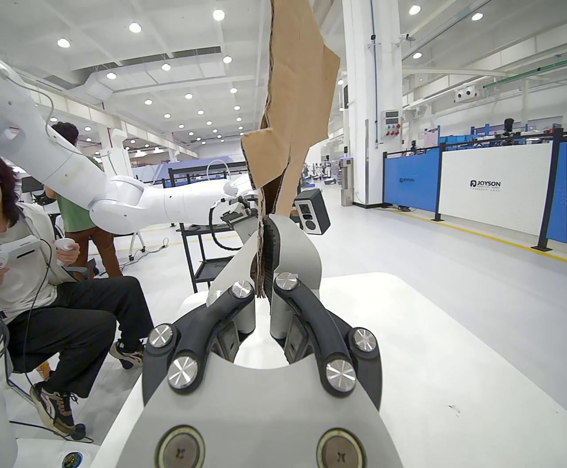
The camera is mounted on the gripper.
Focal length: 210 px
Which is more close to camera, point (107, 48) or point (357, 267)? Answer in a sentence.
Of point (107, 48) and point (357, 267), nearest the camera position is point (357, 267).
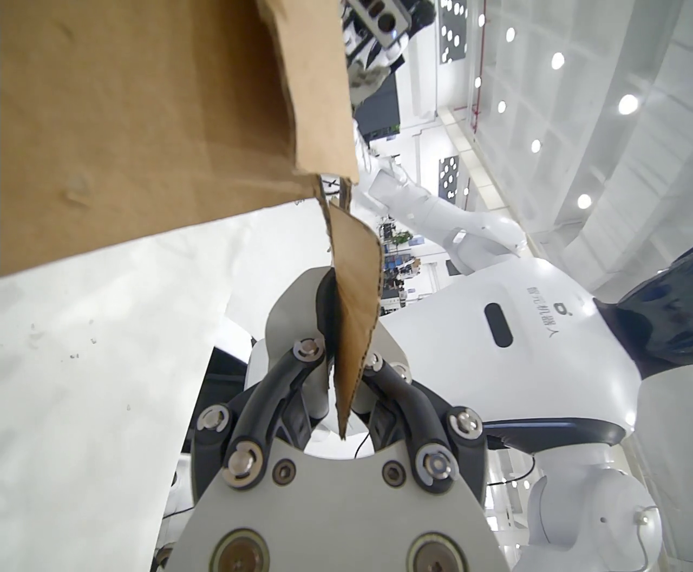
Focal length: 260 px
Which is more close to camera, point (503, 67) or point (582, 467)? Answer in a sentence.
Of point (503, 67) and point (582, 467), nearest the camera position is point (582, 467).
